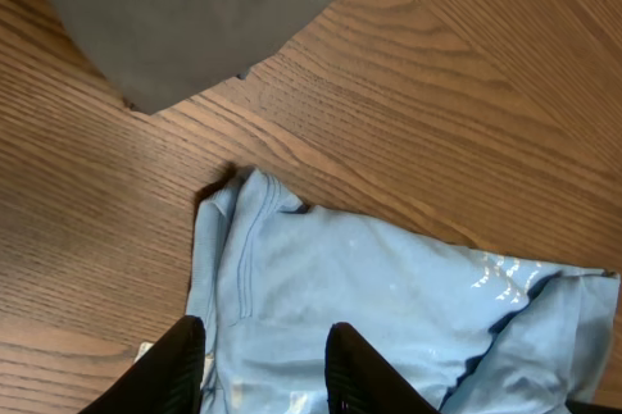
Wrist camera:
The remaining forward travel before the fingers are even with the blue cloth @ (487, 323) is 8.5 inches.
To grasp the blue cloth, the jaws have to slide right.
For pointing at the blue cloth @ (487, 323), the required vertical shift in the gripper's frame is down.
